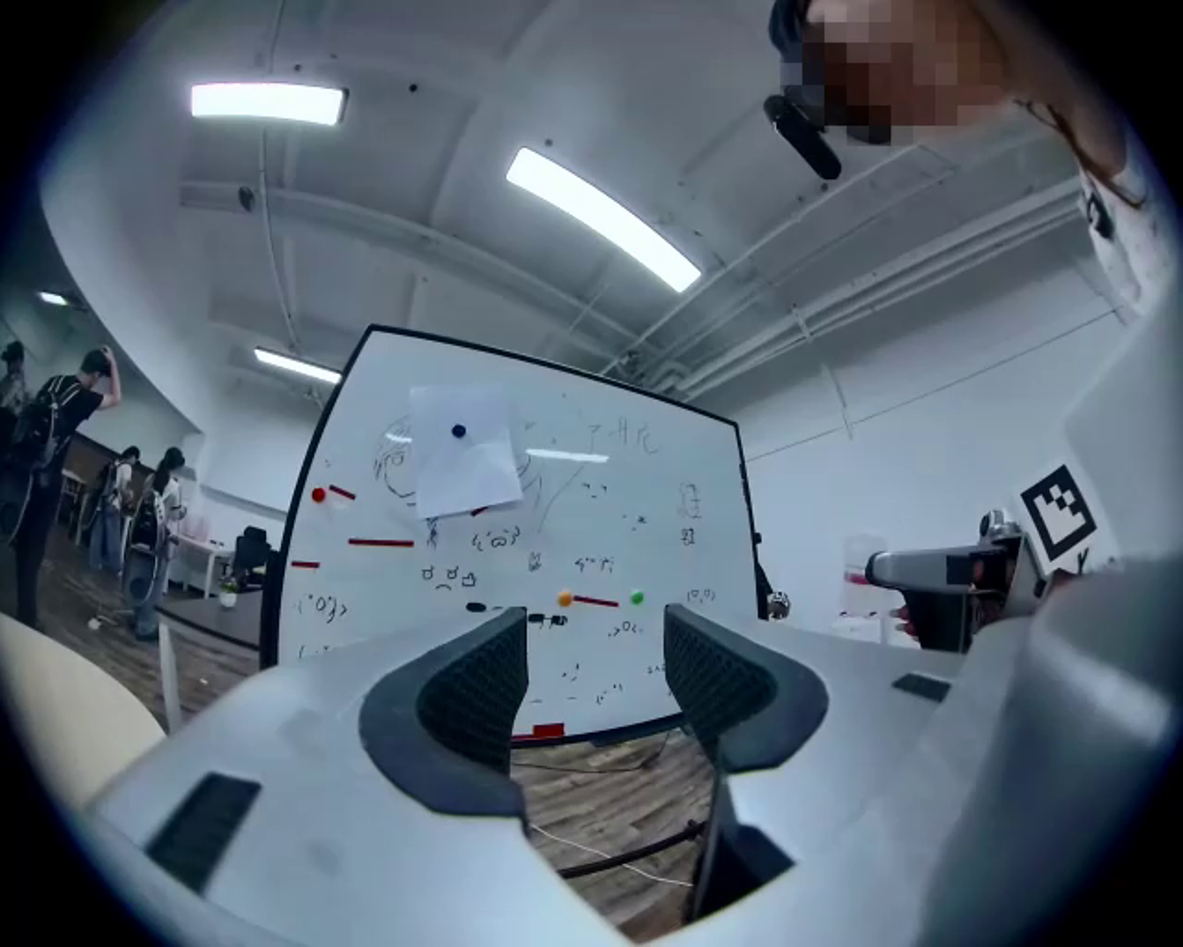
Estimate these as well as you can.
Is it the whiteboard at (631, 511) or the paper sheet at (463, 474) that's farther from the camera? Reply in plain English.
Between the whiteboard at (631, 511) and the paper sheet at (463, 474), the greater distance from the camera belongs to the whiteboard.
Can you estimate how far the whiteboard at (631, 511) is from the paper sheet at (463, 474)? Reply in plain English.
The distance from the paper sheet at (463, 474) to the whiteboard at (631, 511) is 39.6 centimeters.
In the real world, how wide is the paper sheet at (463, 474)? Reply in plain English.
The paper sheet at (463, 474) measures 21.1 centimeters across.
